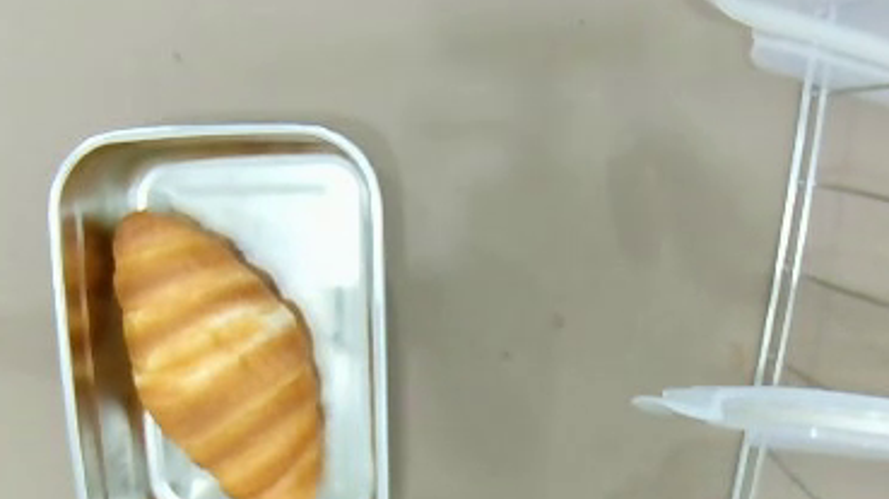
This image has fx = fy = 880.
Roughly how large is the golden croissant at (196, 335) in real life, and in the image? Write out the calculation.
Physical size ≈ 12.4 cm
Edge pixels: (114, 248), (319, 466)
Size in the image = √((319 − 114)² + (466 − 248)²) = 299 px
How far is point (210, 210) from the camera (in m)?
0.35
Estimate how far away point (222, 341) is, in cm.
32.8
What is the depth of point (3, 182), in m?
0.35
